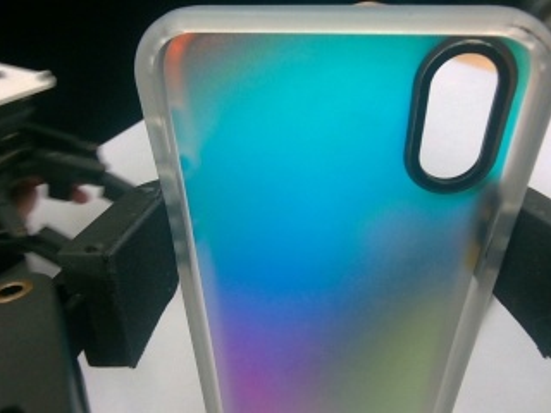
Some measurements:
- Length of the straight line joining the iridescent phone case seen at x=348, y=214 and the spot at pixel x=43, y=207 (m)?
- 0.489 m
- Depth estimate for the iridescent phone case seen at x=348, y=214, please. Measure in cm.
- 8.2 cm
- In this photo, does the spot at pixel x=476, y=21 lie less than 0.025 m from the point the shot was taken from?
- no
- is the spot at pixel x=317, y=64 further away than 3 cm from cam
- yes
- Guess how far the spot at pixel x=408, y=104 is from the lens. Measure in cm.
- 7.1 cm
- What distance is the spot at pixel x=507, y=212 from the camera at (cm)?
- 7.8 cm
